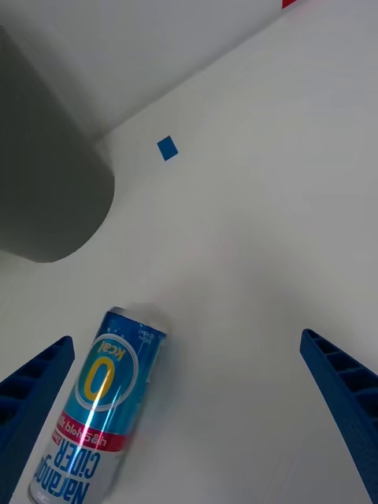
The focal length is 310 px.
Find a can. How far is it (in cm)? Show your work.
Location: (98, 409)
Edge pixels: (67, 400), (132, 428)
Span in the image = sqrt((132 - 67)**2 + (428 - 400)**2) = 71 px
Actual span ~ 5.1 cm
Distance from the camera = focal length * actual span / span in the image = 310 * 5.1 / 71 = 22.3 cm
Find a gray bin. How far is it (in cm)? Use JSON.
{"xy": [40, 174], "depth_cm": 27.9}
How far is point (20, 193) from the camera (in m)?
0.274
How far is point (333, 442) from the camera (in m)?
0.189
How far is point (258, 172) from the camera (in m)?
0.304
